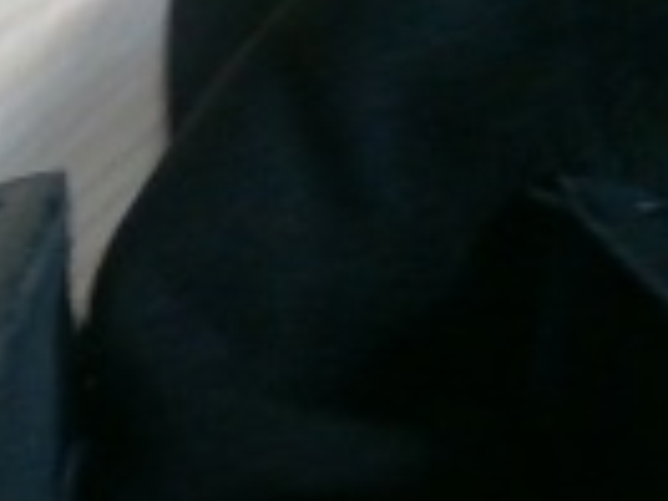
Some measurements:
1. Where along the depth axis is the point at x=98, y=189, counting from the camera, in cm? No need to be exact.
14
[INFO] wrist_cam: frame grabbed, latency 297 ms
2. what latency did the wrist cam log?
297 ms
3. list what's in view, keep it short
dark fabric-like material, blue-grey edge pieces, pale streaked surface
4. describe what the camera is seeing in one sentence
A blurry, dim close-up of dark, fabric-like material filling most of the frame, with a pale streaked surface at the upper left and a blue-grey piece at the left edge.
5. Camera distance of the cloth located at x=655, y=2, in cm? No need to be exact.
13
